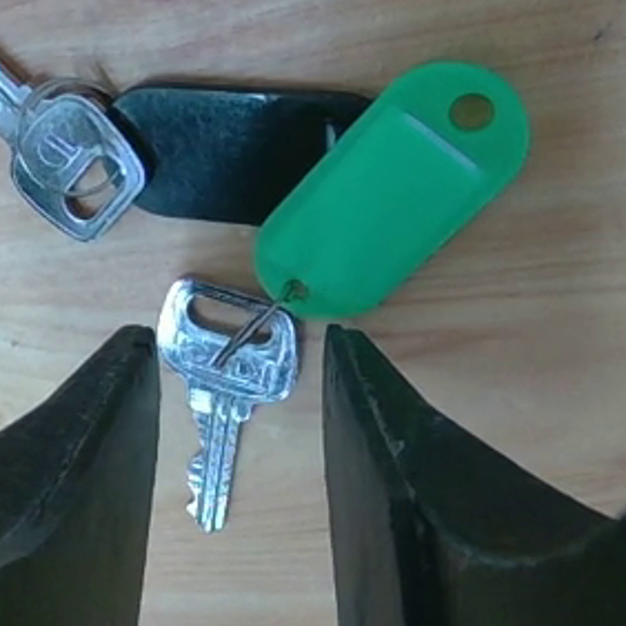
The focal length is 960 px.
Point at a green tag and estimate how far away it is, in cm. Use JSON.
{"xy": [425, 160], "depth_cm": 12.6}
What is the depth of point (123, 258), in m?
0.16
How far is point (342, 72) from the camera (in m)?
0.14
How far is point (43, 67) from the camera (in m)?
0.15
